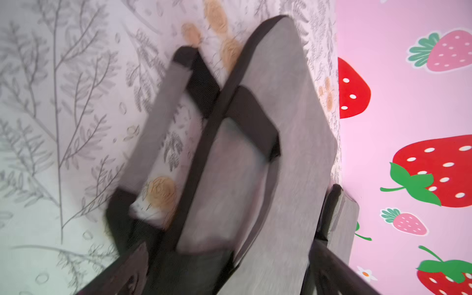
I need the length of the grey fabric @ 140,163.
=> I make the grey fabric @ 140,163 about 11.3 cm.
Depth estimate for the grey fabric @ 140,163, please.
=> About 14.0 cm.
